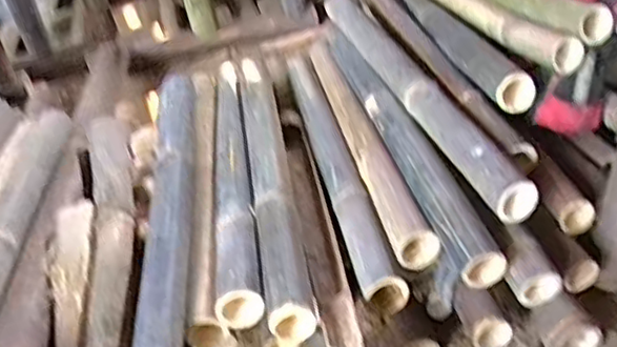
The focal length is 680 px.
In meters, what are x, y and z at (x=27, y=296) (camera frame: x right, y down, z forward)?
(-0.376, 0.165, 0.959)

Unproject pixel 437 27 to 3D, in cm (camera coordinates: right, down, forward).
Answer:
(23.1, -26.0, 119.2)

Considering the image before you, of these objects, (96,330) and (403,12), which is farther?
(403,12)

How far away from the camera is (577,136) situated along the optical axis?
3.323 feet

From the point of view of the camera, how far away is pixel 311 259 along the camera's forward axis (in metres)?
0.915

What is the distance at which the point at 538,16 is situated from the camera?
1003mm

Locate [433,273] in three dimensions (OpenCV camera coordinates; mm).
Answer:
(169, 136, 909)

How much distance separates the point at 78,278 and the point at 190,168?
22.4 cm

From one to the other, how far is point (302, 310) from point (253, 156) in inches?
12.39

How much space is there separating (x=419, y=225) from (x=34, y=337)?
0.512 m

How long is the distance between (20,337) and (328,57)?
2.290 ft

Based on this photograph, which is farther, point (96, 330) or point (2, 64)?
point (2, 64)

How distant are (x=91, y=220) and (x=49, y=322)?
16.7cm

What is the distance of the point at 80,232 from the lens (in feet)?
3.383

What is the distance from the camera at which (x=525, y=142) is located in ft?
2.946

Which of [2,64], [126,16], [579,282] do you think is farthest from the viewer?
[126,16]

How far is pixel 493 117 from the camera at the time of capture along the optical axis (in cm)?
93.7

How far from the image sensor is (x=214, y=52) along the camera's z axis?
175.3 centimetres

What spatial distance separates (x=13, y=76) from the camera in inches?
67.20

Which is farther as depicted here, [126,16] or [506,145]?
[126,16]

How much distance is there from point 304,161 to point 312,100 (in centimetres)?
13.8

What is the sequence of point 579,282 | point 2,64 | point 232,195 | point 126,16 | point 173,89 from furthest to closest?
point 126,16 → point 2,64 → point 173,89 → point 232,195 → point 579,282

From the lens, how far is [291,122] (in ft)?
3.897
